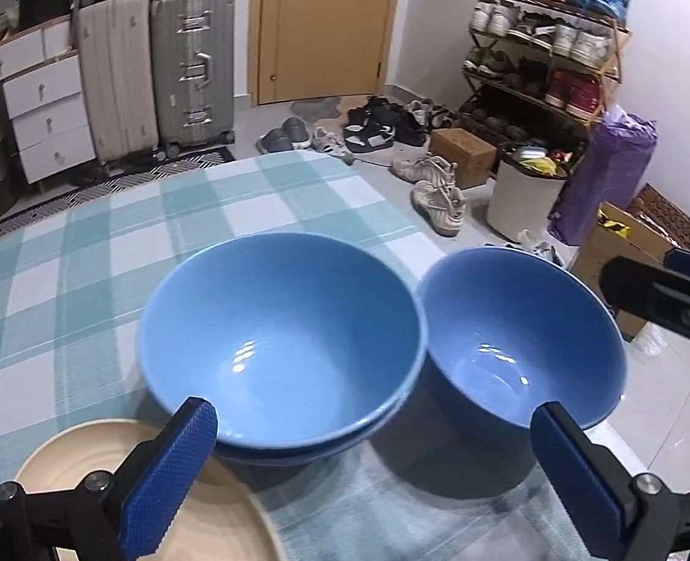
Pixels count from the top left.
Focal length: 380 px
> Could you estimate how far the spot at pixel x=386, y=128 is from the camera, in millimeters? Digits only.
1972
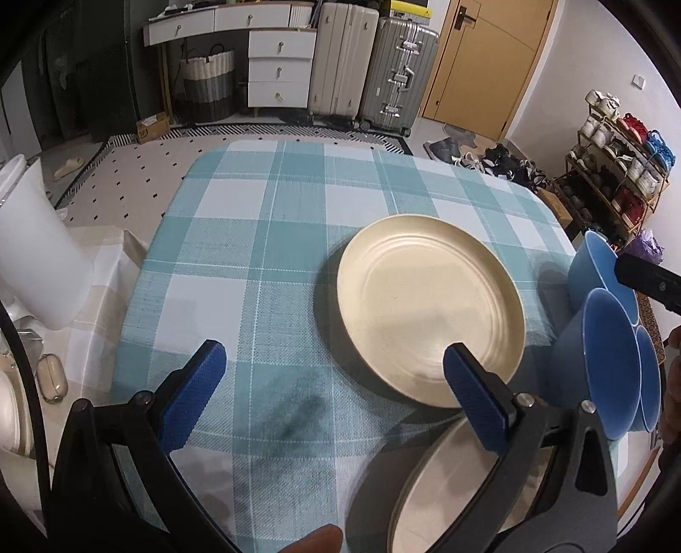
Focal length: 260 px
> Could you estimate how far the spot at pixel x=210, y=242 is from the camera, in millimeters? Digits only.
282
